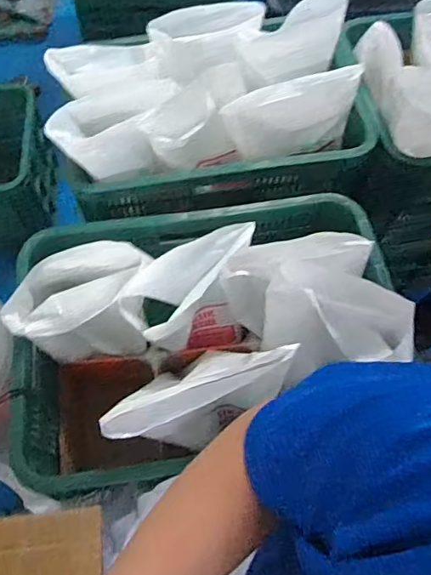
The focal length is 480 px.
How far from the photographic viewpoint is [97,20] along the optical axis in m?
1.432

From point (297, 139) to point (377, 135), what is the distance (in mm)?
129

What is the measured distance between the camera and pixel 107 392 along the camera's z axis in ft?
2.834

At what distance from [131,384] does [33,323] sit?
0.301 m

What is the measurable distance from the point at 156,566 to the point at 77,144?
0.593m

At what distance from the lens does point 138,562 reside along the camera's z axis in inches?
13.02

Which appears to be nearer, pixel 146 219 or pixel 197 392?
pixel 197 392

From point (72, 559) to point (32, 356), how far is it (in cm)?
25.0

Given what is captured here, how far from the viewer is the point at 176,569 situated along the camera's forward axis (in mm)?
337

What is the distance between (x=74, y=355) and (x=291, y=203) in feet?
1.342

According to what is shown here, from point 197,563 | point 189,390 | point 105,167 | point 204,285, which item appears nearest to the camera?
point 197,563

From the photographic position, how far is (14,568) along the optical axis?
1.704 ft

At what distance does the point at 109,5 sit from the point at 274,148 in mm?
966

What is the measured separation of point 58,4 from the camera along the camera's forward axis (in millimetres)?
1810

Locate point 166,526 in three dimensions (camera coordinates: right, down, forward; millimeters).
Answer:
(-35, 163, 345)

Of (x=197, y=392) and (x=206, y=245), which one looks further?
(x=206, y=245)

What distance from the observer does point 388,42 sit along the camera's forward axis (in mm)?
801

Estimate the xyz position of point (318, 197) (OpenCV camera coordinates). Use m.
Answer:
(0.152, -0.137, 0.731)

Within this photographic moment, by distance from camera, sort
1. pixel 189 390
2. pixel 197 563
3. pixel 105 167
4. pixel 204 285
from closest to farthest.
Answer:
1. pixel 197 563
2. pixel 189 390
3. pixel 204 285
4. pixel 105 167

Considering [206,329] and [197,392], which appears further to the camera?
[206,329]

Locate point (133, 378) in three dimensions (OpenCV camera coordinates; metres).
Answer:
(-0.153, 0.163, 0.886)

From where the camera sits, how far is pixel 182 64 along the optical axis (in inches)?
30.55

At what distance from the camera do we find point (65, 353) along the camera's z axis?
743 millimetres
